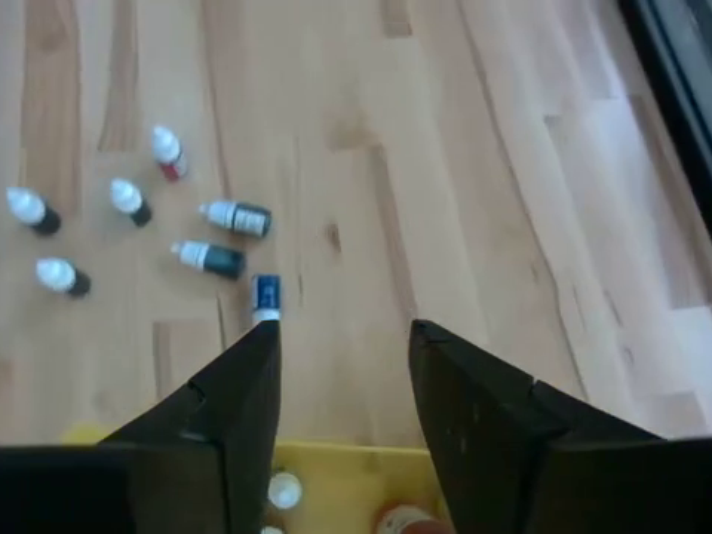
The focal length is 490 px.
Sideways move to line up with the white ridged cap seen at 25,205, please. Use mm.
Maybe 184 millimeters left.
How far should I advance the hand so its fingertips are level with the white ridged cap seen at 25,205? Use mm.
193 millimeters ahead.
